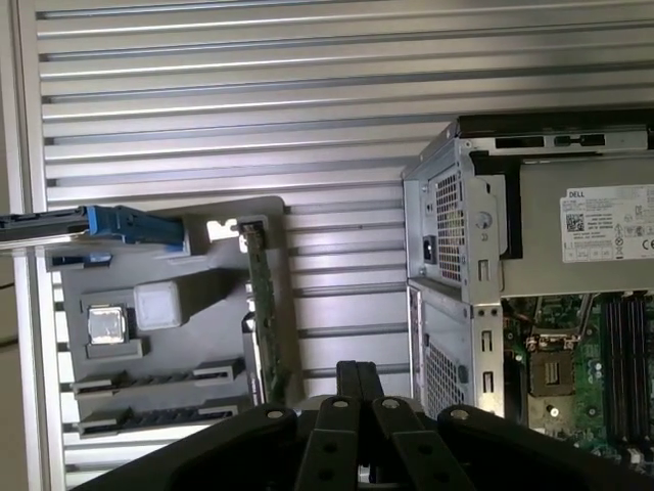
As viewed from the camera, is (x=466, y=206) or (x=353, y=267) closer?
(x=466, y=206)

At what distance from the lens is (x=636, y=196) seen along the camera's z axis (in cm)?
23.0

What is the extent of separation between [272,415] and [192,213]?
0.984ft

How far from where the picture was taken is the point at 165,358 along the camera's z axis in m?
0.38

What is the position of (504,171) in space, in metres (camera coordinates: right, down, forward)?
(0.095, -0.042, 0.216)

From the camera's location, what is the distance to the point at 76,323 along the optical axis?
1.247 feet

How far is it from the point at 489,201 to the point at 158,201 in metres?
0.30

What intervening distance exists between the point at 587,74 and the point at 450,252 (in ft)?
0.81

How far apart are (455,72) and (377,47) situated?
0.253ft

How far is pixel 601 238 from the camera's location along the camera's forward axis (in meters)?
0.23

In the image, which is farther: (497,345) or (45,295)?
(45,295)

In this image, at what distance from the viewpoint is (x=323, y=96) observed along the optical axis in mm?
383

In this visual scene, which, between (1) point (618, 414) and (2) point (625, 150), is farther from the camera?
(1) point (618, 414)

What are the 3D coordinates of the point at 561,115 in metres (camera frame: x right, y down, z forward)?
(0.127, -0.073, 0.217)

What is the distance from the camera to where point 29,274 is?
38.9 centimetres

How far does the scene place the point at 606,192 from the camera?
0.753 ft

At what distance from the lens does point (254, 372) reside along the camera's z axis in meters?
0.31
